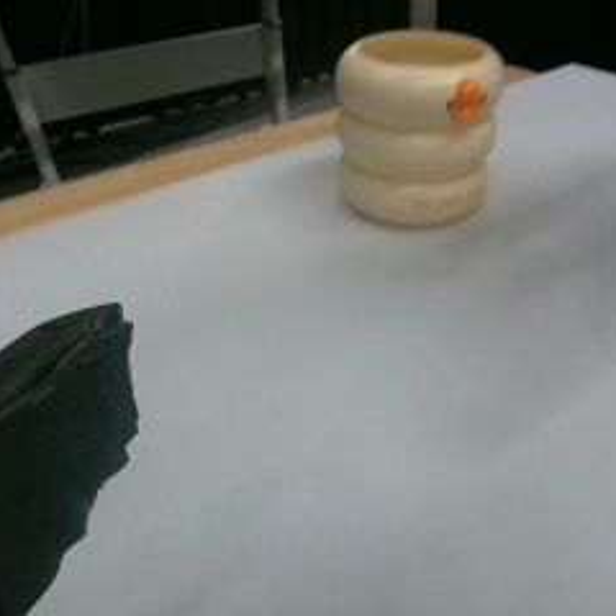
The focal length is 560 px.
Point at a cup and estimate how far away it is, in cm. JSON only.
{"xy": [419, 78], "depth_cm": 30.4}
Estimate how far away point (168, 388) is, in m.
0.26
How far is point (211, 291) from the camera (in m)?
0.31
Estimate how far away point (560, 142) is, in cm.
46.6
